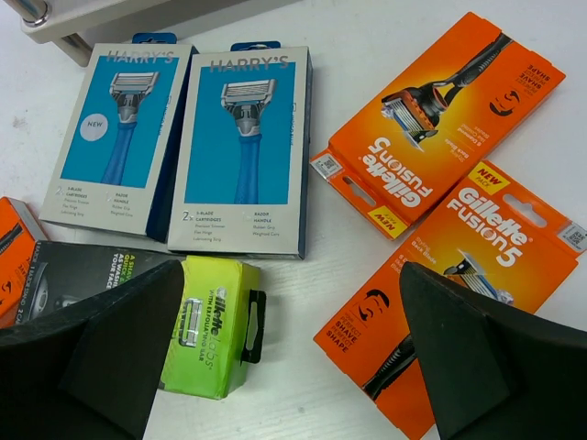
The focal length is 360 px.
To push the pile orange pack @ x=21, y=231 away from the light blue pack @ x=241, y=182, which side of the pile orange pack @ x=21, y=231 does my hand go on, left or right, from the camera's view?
Right
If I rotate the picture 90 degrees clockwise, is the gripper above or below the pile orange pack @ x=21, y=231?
Below
